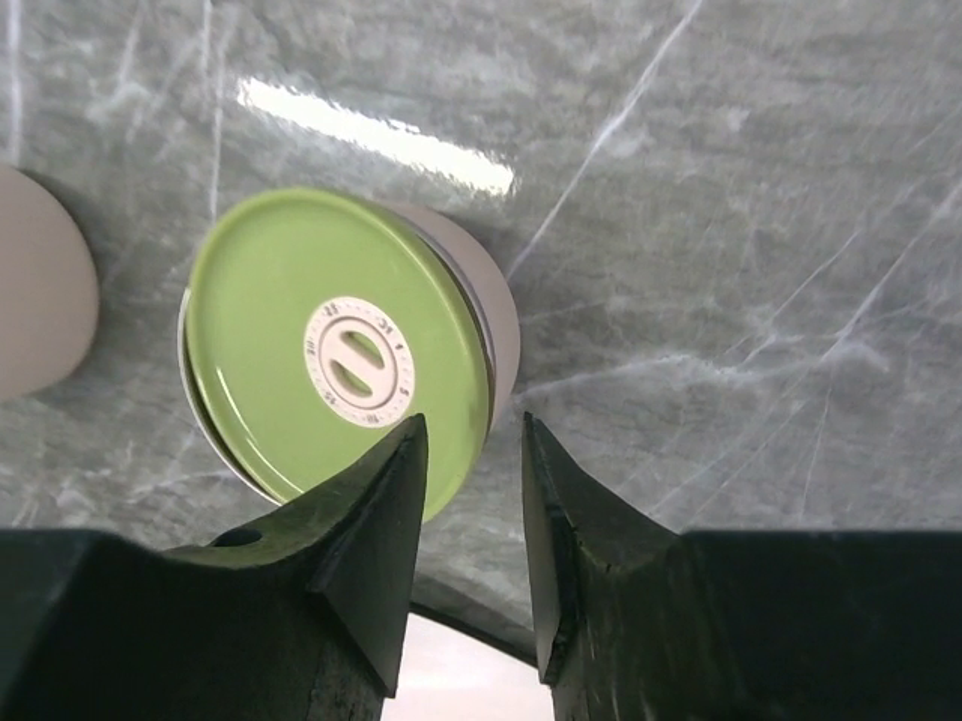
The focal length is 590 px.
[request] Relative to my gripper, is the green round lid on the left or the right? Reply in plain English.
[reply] Relative to the end effector, the green round lid falls on the left.
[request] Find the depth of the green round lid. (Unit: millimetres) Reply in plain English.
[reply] From the viewpoint of this photo, the green round lid is 185 mm away.
